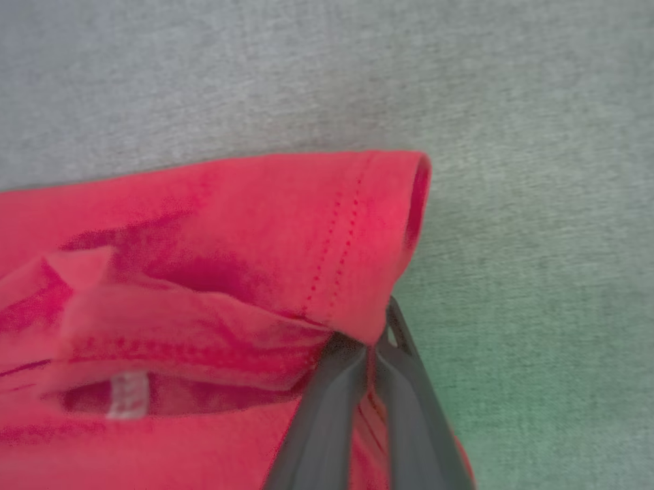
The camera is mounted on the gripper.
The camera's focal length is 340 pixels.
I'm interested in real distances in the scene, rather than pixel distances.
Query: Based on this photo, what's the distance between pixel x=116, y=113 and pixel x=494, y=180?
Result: 14.2 centimeters
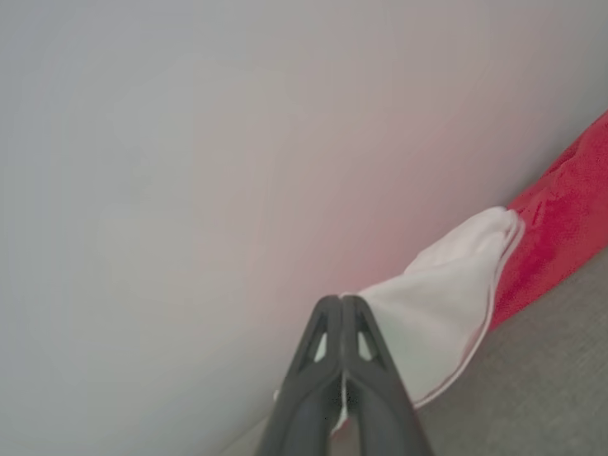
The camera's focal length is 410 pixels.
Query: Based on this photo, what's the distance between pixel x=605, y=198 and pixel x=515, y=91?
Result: 10.6 centimeters
